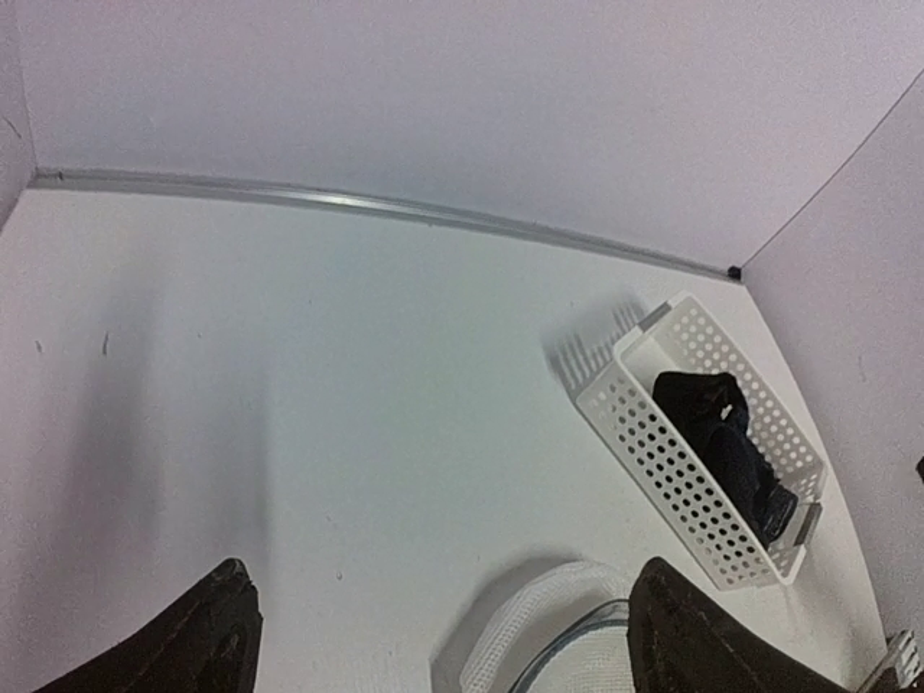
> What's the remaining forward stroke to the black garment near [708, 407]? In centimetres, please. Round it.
around 30 cm
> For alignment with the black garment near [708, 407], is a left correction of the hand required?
no
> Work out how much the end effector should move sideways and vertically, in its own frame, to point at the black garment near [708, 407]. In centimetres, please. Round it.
right: 25 cm, down: 16 cm
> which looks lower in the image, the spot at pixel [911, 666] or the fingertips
the spot at pixel [911, 666]
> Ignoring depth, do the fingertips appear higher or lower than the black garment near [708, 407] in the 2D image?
lower
